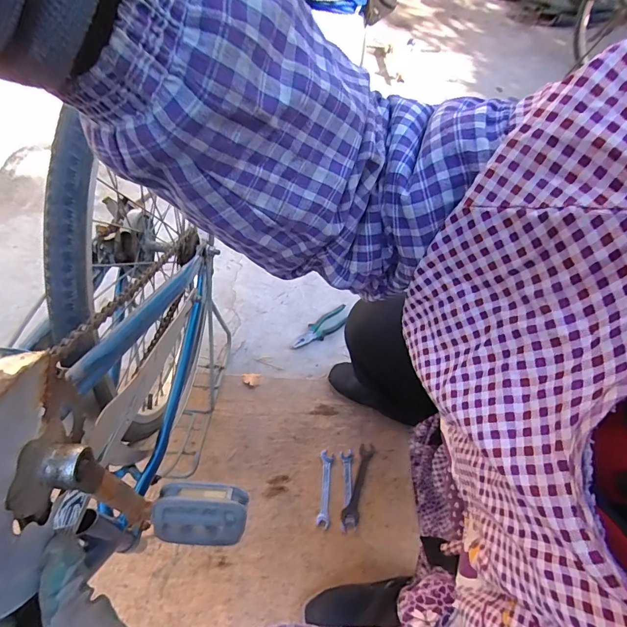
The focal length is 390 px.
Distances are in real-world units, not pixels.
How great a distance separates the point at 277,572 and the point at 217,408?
1.115ft

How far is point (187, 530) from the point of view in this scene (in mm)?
406

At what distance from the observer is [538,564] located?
193mm

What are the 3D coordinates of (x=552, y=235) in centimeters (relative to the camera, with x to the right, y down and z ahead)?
(10.6, -3.5, 17.4)

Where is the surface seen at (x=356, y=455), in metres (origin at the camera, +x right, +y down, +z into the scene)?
(0.093, 0.310, 0.851)

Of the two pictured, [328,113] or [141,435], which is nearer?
[328,113]

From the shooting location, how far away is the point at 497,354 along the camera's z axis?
198 mm

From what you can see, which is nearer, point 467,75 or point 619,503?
point 619,503

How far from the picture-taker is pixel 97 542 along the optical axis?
1.489 feet

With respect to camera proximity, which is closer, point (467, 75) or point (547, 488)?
point (547, 488)

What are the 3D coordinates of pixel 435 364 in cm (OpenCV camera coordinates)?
(7.5, 3.1, 23.9)

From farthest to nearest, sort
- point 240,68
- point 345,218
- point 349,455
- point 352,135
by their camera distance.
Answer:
point 349,455 > point 345,218 > point 352,135 > point 240,68

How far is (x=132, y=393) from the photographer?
420 millimetres

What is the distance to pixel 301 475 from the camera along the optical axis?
82.0 centimetres

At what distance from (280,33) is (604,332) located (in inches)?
7.12

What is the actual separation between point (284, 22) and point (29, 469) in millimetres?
296

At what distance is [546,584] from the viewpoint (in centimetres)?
18.8

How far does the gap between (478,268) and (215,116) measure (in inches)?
5.78

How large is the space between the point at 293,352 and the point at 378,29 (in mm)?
1778

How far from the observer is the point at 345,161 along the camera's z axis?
0.699 ft

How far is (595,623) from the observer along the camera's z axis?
0.166 m

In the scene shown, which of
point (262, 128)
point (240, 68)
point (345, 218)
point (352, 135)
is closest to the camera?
point (240, 68)

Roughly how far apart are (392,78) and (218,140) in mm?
2094
